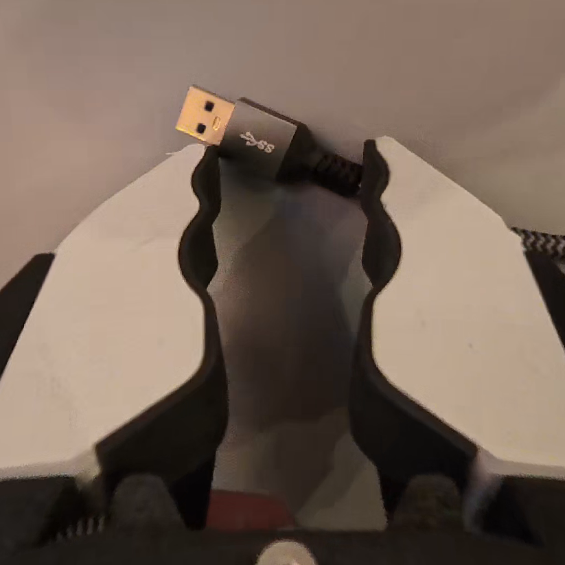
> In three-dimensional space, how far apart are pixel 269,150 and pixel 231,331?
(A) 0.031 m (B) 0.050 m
B
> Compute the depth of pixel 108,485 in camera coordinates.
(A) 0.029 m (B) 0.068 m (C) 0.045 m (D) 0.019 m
B
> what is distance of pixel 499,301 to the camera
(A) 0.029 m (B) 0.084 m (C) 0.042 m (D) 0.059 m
B
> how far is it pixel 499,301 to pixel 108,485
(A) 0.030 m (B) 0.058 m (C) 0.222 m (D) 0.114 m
B
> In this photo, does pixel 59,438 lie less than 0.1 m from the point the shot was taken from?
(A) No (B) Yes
B
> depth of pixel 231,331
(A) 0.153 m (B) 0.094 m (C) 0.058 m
A
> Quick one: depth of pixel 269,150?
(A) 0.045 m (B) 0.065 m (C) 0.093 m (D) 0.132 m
D
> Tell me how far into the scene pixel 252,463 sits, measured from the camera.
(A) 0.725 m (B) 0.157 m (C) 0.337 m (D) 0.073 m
B
